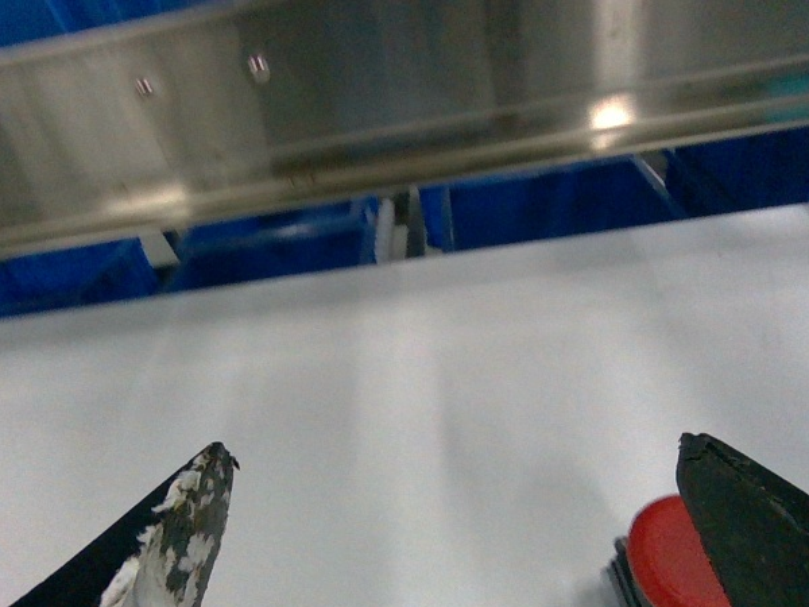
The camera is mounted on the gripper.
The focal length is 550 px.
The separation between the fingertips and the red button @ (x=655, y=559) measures 3 in.
